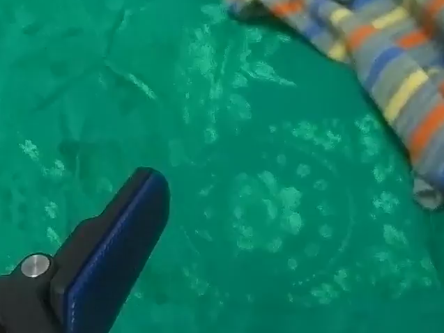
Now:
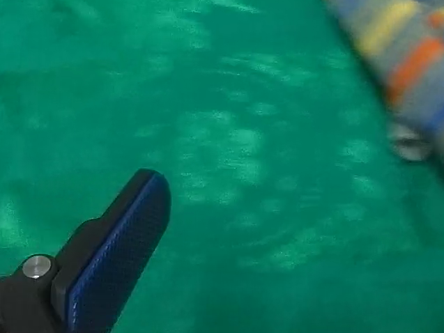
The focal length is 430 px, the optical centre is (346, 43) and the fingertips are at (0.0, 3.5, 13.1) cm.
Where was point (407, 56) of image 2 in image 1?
[420, 121]
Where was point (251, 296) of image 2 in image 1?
[293, 327]
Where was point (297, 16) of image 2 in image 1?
[331, 86]
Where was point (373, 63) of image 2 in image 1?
[395, 127]
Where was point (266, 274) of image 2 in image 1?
[306, 309]
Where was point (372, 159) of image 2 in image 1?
[396, 209]
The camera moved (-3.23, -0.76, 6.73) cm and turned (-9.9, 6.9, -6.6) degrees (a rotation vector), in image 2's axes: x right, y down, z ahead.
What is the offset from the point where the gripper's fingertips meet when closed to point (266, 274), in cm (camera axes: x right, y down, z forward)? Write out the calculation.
Same point in image 1: (306, 309)
Lens distortion: too large to triangulate
Depth ≈ 17.5 cm
Right of the camera ≈ -3.7 cm
Down from the camera ≈ 10.7 cm
Offset = (right, down, depth) - fingertips = (-3.7, 10.7, 17.5) - (0.0, 3.5, 13.1) = (-3.7, 7.2, 4.4) cm
Is that point where the fingertips would close? no
